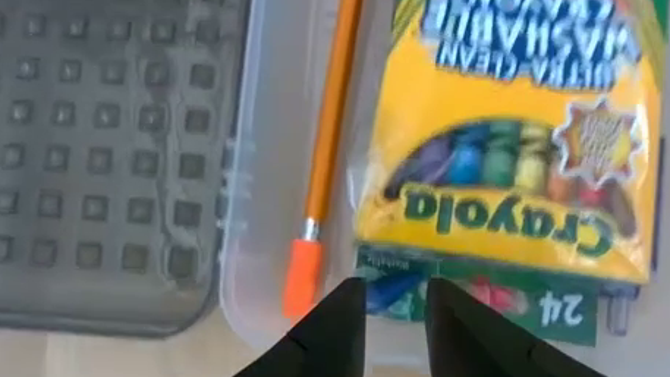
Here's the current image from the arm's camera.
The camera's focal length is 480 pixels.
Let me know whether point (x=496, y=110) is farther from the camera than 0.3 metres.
No.

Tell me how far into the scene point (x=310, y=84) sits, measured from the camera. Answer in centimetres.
17.9 centimetres.

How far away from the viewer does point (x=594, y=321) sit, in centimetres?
14.3 centimetres.

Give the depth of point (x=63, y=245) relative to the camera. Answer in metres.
0.184 metres.

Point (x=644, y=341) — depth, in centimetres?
14.2 centimetres.

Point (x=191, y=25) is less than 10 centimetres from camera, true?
No.

